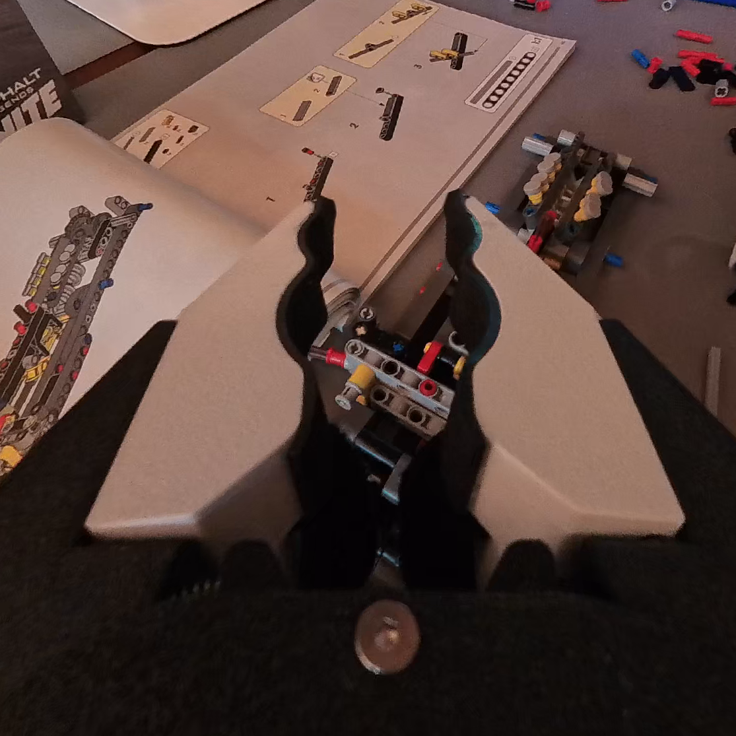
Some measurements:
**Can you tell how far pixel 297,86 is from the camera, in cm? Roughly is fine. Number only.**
32

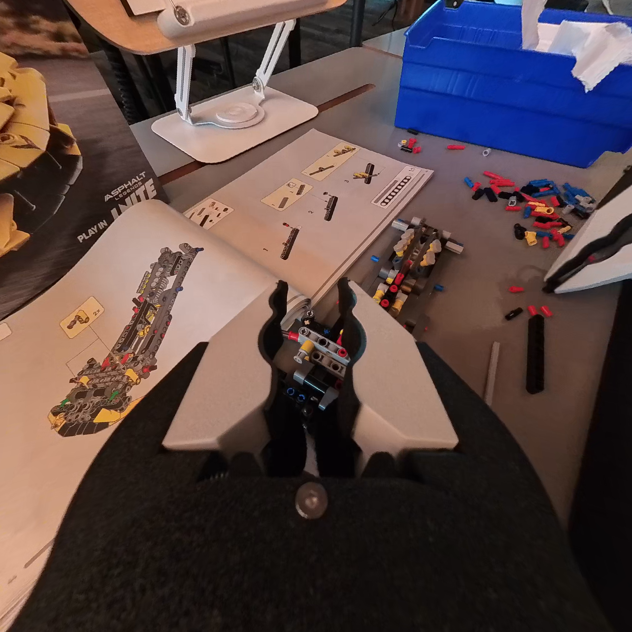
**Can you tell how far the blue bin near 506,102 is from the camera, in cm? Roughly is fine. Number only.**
33

